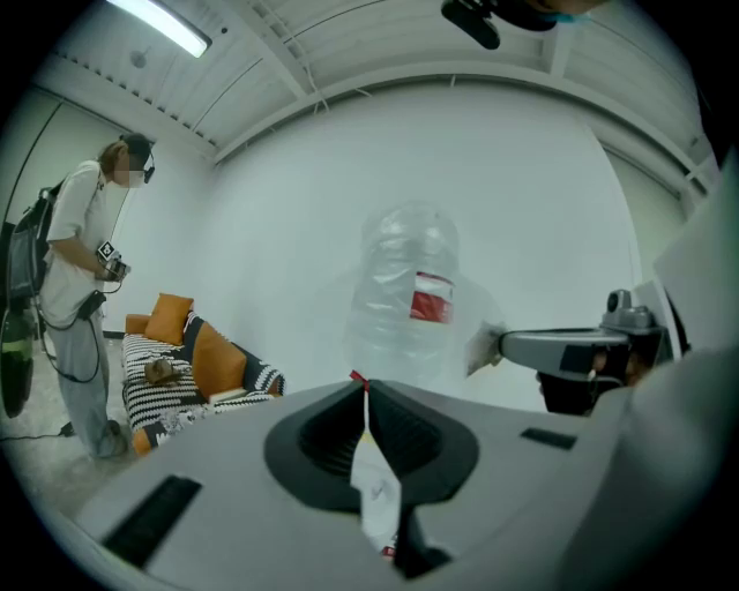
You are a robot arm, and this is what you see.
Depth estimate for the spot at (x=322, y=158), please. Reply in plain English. Roughly 941 millimeters.
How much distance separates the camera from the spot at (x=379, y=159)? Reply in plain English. The spot at (x=379, y=159) sits about 785 millimeters away.
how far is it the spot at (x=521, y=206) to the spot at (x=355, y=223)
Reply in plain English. About 723 millimeters.
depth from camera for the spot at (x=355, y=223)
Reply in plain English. The depth is 773 millimeters.
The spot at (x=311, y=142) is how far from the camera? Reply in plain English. Approximately 1031 millimeters.
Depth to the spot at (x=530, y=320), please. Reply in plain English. Estimated at 474 millimeters.
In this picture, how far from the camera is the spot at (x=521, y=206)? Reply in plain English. Approximately 522 millimeters.
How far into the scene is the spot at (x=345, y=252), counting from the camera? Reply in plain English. It's about 770 millimeters away.
